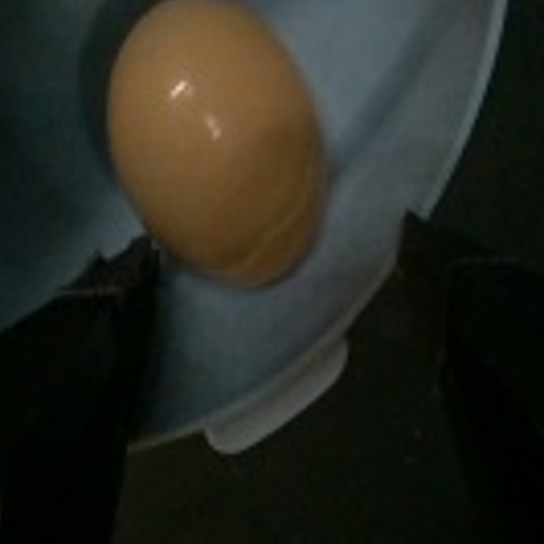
<question>What distance separates point (521, 370) from the camera (m)? Number only.</question>
<answer>0.097</answer>
<question>I need the actual distance from point (415, 480) to point (218, 529), not the on-screen one. I need it in m. Number only.</question>
<answer>0.066</answer>
<question>Depth estimate for point (415, 480), please. I need it in m. Number only.</question>
<answer>0.221</answer>
<question>Estimate the distance between the camera and point (415, 492). I need it in m. Number only.</question>
<answer>0.223</answer>
<question>Distance from camera to point (218, 529): does it exceed 0.5 m? Reply YES or NO.</question>
<answer>NO</answer>
<question>Camera-to-point (456, 529) range (m)? Number only.</question>
<answer>0.230</answer>
